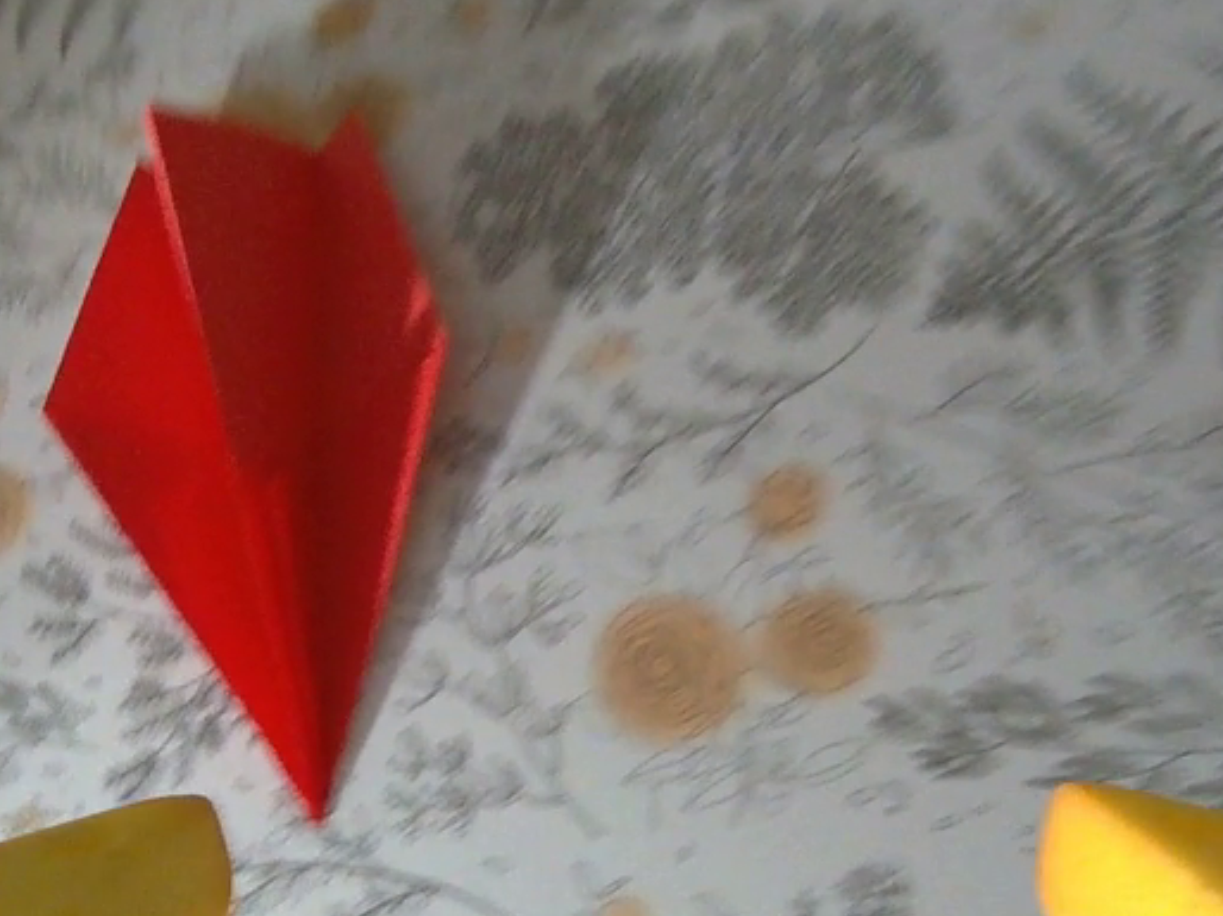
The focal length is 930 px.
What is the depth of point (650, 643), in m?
0.253
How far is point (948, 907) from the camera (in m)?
0.229
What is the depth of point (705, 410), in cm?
26.4
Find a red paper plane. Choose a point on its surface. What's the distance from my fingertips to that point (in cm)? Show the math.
Where the fingertips would meet: pixel (635, 838), depth ≈ 9.3 cm
Red paper plane: pixel (243, 396), depth ≈ 24.5 cm
Forward = object depth − fingertip depth = 24.5 − 9.3 = 15.2 cm
Right of the fingertips ≈ -10.2 cm
Down from the fingertips ≈ -5.9 cm
Straight-line distance = √(forward² + right² + down²) = √(15.2² + (-10.2)² + (-5.9)²) = 19.2 cm
